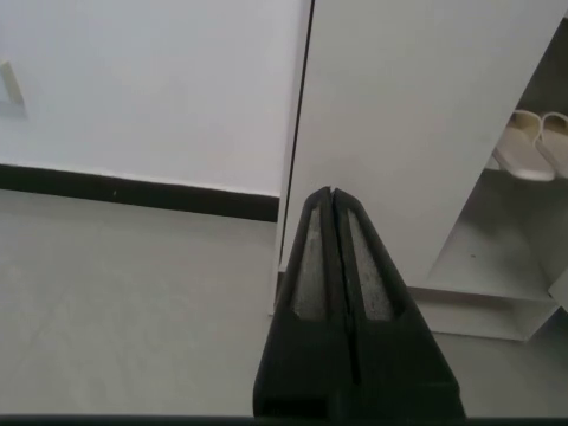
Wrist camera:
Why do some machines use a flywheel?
A flywheel stores rotational energy and helps keep the machine's speed steady.
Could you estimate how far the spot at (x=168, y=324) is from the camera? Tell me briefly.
Roughly 0.693 m.
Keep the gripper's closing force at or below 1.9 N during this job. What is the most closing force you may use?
1.9 N
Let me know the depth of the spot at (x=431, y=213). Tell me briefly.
The depth is 0.519 m.
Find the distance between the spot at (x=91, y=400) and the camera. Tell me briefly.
Approximately 0.609 m.
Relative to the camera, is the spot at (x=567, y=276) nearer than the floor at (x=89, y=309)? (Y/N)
Y
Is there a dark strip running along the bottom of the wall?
Yes, there is.
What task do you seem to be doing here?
The gripper is near a pale cabinet with nothing in its grasp, so the exact task isn't clear, but it may involve the cabinet.
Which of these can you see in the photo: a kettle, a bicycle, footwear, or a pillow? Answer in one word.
Footwear
